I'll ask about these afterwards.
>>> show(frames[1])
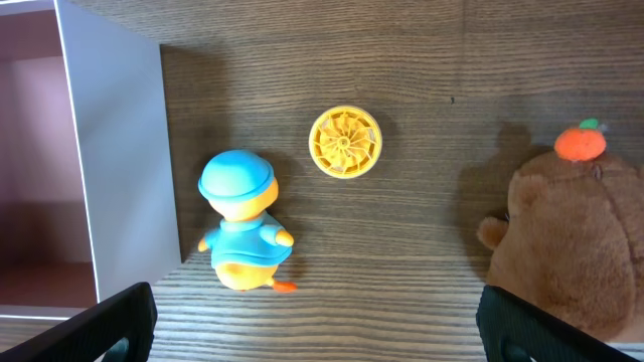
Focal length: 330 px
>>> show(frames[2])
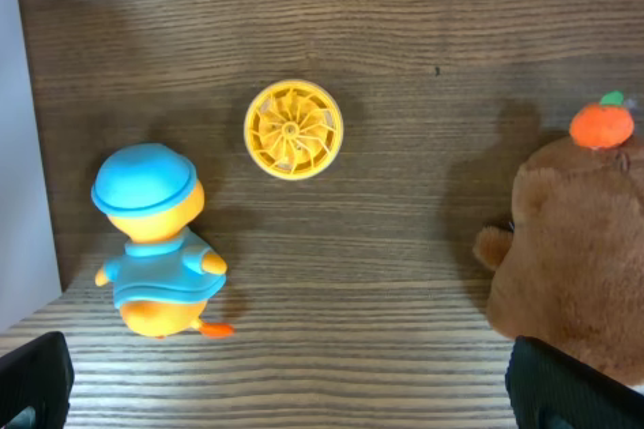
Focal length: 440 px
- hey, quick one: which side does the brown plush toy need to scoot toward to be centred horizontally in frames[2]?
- Left
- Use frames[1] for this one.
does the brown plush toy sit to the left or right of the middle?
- Right
